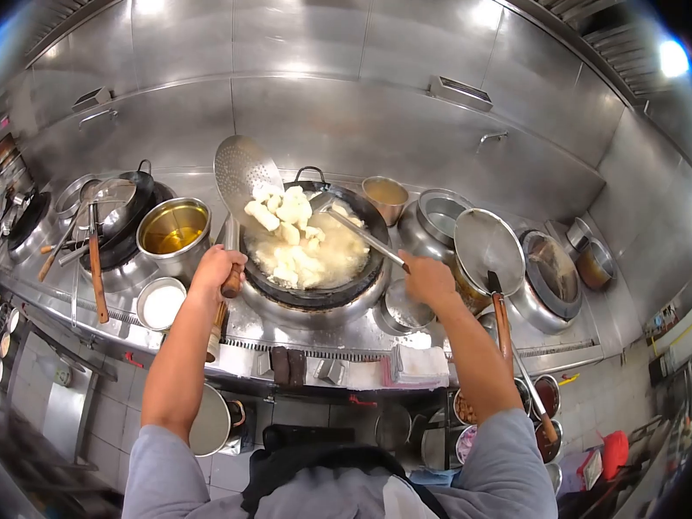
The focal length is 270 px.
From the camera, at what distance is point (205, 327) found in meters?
0.358

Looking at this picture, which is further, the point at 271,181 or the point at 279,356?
the point at 271,181

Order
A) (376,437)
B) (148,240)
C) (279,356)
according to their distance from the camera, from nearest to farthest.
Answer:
(279,356), (148,240), (376,437)

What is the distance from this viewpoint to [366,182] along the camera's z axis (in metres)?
1.040

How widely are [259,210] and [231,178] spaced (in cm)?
12.3

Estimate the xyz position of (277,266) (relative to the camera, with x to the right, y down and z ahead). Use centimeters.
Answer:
(-17.9, 1.9, 67.8)

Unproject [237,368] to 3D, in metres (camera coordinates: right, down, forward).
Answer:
(-0.281, 0.285, 0.611)

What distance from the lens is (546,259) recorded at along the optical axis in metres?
1.145

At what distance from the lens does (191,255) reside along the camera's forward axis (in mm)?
662

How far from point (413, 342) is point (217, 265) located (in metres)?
0.628

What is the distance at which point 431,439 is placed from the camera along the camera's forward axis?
30.04 inches

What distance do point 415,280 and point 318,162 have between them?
100.9 centimetres

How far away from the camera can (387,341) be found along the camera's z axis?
0.800 metres

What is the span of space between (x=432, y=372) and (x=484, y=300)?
298mm

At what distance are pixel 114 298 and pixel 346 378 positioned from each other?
0.891m

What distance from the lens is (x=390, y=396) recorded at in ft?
3.362

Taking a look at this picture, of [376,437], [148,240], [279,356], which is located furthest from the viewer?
[376,437]

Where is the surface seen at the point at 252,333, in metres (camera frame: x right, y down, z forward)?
(-0.281, 0.226, 0.752)

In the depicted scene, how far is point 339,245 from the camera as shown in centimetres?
75.1

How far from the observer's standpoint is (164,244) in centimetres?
68.6

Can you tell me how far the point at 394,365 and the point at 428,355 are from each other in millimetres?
111

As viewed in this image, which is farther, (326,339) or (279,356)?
(326,339)
